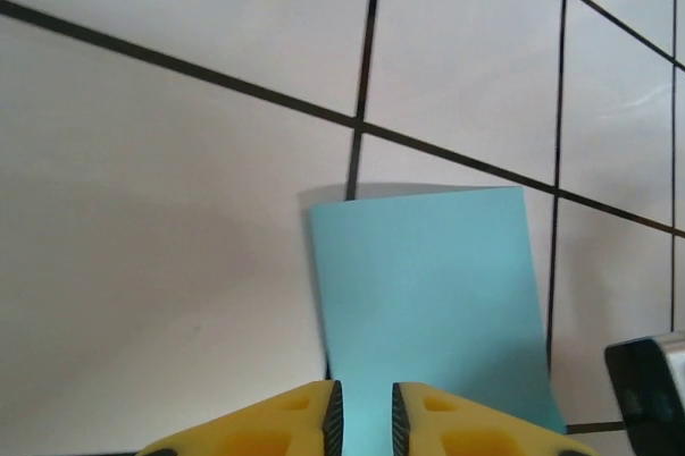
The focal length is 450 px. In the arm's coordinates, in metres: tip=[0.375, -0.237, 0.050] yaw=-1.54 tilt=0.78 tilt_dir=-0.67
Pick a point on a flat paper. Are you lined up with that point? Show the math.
Flat paper: at (432, 304)
Where the gripper would land if it went straight down: (290, 371)
Error right in the image ≈ 0.052 m
Error up in the image ≈ 0.017 m
Image right, in the arm's axes = (cos(yaw), sin(yaw)) = (cos(-1.54), sin(-1.54)) = (0.031, -1.000)
Image up, in the arm's axes = (-sin(yaw), cos(yaw)) = (1.000, 0.031)
Move = error right · image right + error up · image up = 0.052 · (0.031, -1.000) + 0.017 · (1.000, 0.031) = (0.019, -0.051) m
Goal = tip + move = (0.375, -0.237) + (0.019, -0.051) = (0.394, -0.288) m
Length of the move = √(0.019² + (-0.051)²) = 0.054 m
Lined up (within 0.02 m)? 0.054 ≥ 0.02, so no
